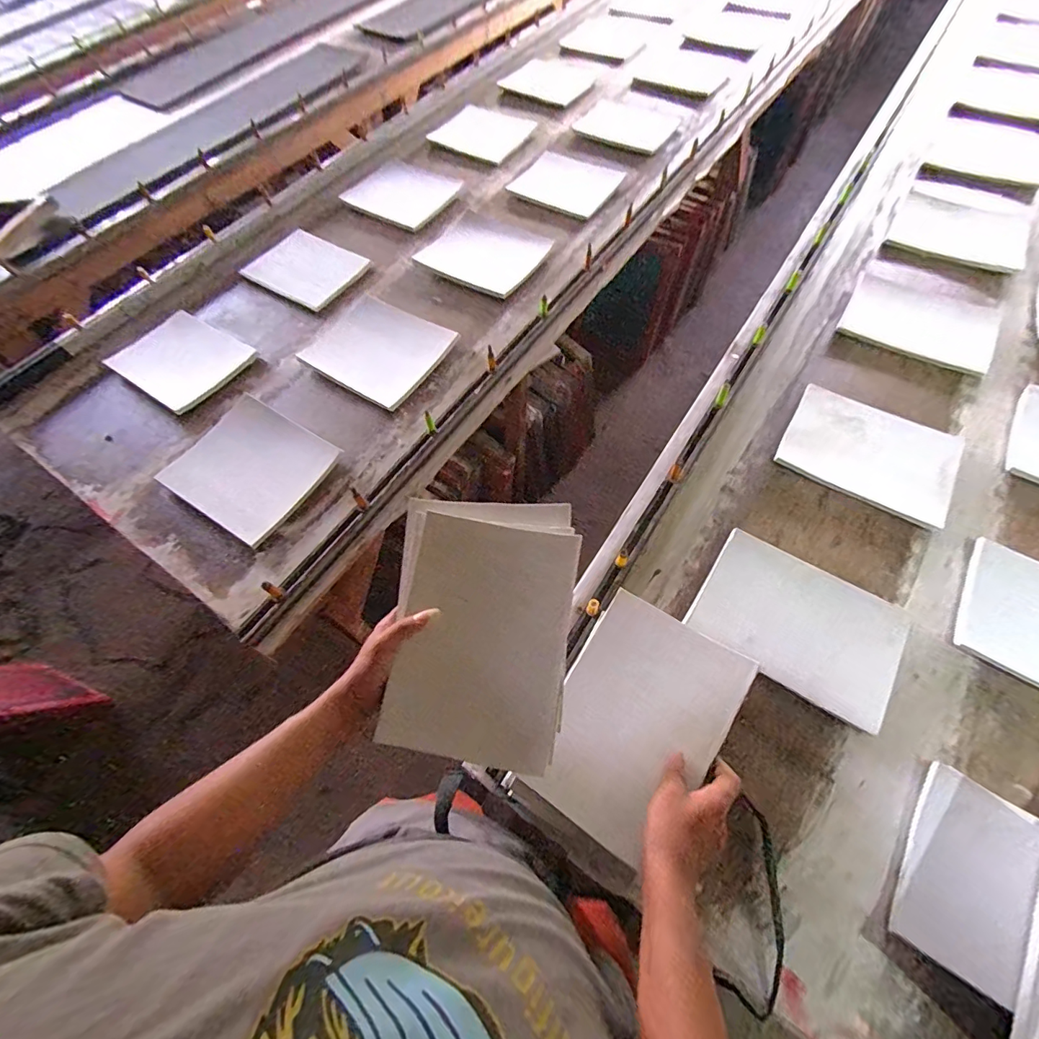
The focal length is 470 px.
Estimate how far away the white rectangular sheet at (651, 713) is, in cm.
57.5
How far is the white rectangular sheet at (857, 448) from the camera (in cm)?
85.9
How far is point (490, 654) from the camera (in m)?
0.556
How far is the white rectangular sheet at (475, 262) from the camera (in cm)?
119.6
